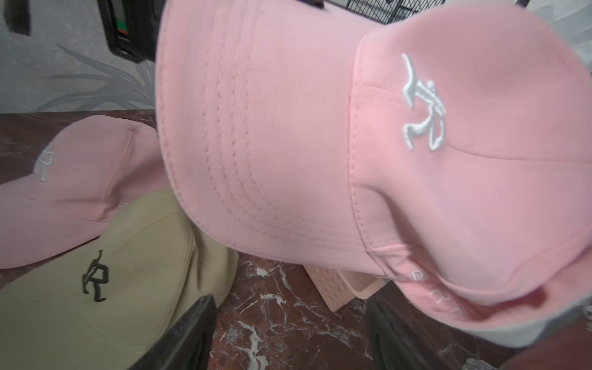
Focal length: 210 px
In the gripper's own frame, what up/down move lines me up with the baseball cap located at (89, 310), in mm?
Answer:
123 down
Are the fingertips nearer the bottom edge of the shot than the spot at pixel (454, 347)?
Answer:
no
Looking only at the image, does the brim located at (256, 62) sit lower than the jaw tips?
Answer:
no
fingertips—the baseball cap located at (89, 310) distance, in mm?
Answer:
261
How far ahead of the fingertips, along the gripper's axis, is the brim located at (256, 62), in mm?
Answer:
29
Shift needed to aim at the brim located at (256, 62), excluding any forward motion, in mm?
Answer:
14 to the left, 92 up
